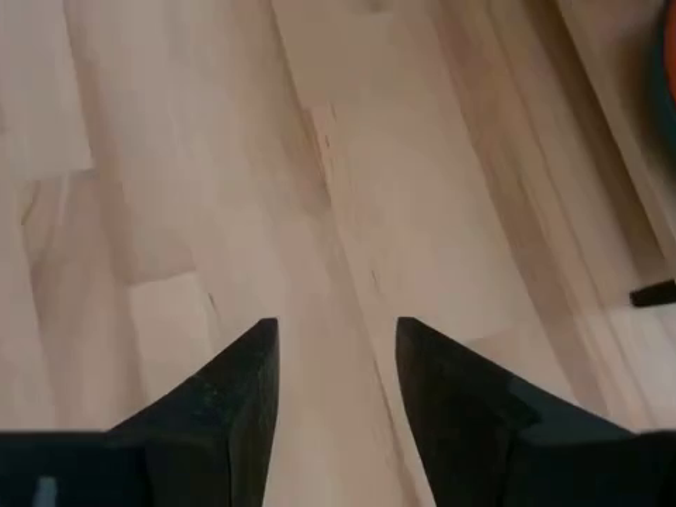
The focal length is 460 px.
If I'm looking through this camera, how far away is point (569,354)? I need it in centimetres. Along the camera's viewing axis, point (569,354) is 31.7cm out.
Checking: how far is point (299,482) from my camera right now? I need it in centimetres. Measured from the camera, point (299,482) is 26.0cm away.
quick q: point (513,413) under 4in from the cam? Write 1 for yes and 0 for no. 1
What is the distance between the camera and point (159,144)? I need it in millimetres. Measured from the camera, point (159,144) is 282mm away.
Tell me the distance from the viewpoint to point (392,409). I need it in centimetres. From the lens, point (392,409) is about 28.1cm away.
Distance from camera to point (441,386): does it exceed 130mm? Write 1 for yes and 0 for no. 0
